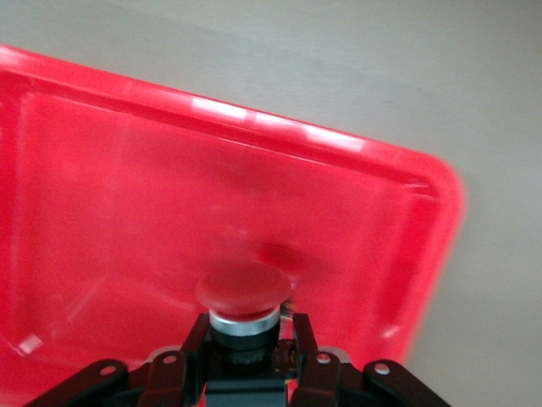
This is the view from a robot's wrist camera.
What's the red-capped button's width? Somewhere near 1.5 inches.
The red tray and the red-capped button: which of them is farther from the lens? Looks like the red tray.
